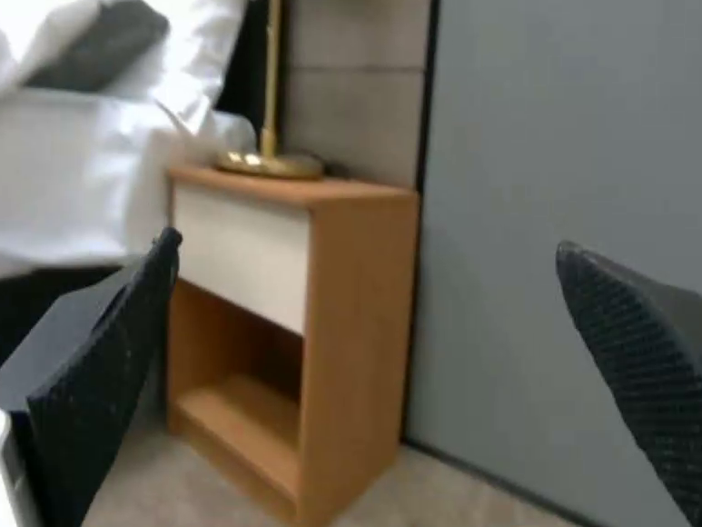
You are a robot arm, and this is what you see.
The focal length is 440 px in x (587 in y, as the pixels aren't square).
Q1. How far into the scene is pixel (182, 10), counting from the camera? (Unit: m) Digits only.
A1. 0.876

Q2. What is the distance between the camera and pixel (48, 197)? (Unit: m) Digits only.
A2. 0.630

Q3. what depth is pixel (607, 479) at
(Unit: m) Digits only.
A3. 0.767

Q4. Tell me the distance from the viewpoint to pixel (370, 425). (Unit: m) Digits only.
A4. 0.791

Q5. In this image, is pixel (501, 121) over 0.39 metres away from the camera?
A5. Yes.

